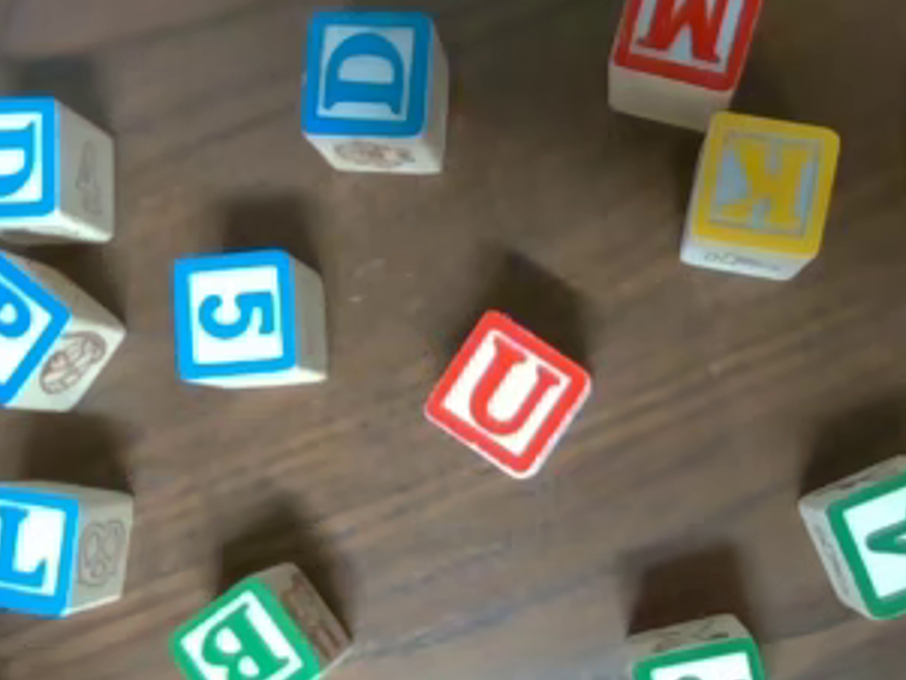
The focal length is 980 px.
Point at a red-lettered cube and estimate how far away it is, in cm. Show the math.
Position in the image: (507, 398)
Edges: (456, 361), (564, 433)
Apparent size = √((564 - 456)² + (433 - 361)²) = 130 px
Physical size ≈ 3.1 cm
Distance = focal length × physical size / apparent size = 980 × 3.1 / 130 = 23.4 cm
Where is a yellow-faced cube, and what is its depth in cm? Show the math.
Position in the image: (763, 185)
Edges: (692, 185), (826, 208)
Apparent size = √((826 - 692)² + (208 - 185)²) = 136 px
Physical size ≈ 3.1 cm
Distance = focal length × physical size / apparent size = 980 × 3.1 / 136 = 22.3 cm
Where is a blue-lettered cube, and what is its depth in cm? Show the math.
Position in the image: (25, 154)
Edges: (28, 97), (28, 233)
Apparent size = 233 - 97 = 136 px
Physical size ≈ 3.4 cm
Distance = focal length × physical size / apparent size = 980 × 3.4 / 136 = 24.5 cm
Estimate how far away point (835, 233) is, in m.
0.255
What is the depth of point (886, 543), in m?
0.226
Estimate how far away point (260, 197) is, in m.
0.270
